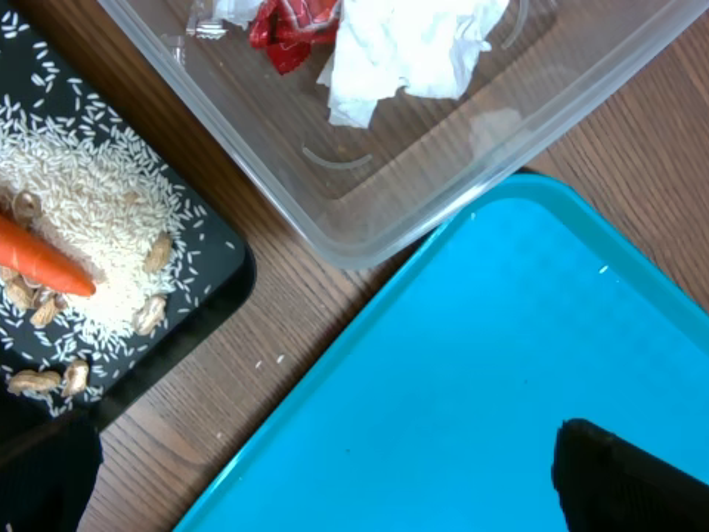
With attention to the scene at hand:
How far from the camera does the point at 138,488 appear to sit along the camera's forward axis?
30.7 cm

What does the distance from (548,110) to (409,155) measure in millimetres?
100

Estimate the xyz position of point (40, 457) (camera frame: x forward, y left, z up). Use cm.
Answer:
(7.4, 5.1, -3.1)

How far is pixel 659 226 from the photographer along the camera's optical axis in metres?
0.30

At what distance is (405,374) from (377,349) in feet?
0.08

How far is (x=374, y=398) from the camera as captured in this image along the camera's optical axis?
30.5cm

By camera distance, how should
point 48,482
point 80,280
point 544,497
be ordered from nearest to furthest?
point 48,482, point 80,280, point 544,497

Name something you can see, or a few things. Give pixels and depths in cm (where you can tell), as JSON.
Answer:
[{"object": "wrapper", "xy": [296, 22]}, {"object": "tub", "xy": [341, 155], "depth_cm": 26.5}, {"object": "black tray", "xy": [200, 244], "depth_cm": 26.8}]

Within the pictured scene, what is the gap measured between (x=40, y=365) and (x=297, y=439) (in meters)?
0.16

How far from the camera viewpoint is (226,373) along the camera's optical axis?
29.3cm

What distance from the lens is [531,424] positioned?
32.2 cm

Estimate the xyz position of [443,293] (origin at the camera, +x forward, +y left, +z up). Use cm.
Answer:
(29.2, -5.3, -1.6)

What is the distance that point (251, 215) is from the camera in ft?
0.89

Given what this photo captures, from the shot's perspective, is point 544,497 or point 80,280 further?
point 544,497

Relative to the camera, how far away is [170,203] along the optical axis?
0.26 meters

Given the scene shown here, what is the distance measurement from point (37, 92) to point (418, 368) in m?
0.26

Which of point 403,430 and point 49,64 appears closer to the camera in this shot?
point 49,64

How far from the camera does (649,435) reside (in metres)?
0.33
